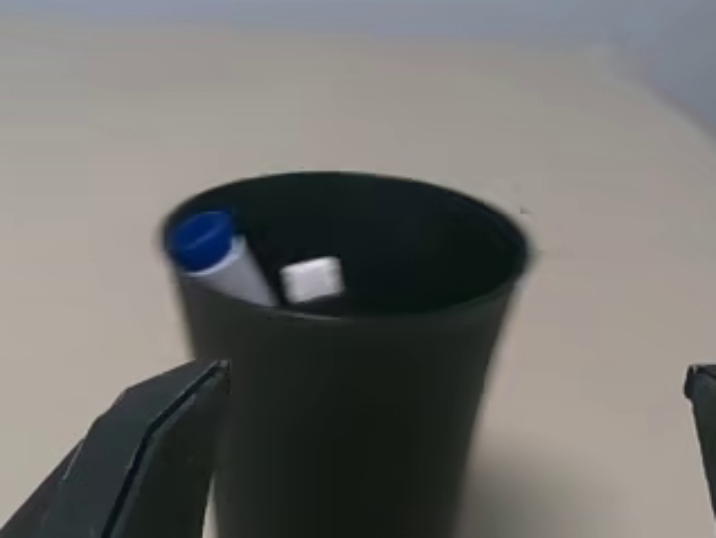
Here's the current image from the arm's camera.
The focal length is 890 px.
Say the depth of the marker pen at pixel (x=212, y=248). [millimeters] No need to be exact. Return JSON.
Answer: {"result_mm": 201}
distance camera pixel (x=690, y=52)
[millimeters] No need to be exact. Return JSON.
Answer: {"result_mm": 1414}
What is the direct line distance between pixel (x=712, y=532) and the marker pen at pixel (x=212, y=248)? [millimeters] No need to be exact. Return JSON.
Answer: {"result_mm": 195}
If you measured from the camera, how much farther would pixel (x=208, y=97) be than pixel (x=645, y=388)? [millimeters] No need to be exact. Return JSON.
Answer: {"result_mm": 391}
What depth would a depth sensor at the camera report for pixel (x=658, y=271)? [millimeters] No need to be exact. Return JSON.
Answer: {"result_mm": 482}
Is pixel (x=712, y=532) nearer to the camera than pixel (x=131, y=514), or the other way round? Return JSON.
Answer: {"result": "pixel (x=131, y=514)"}
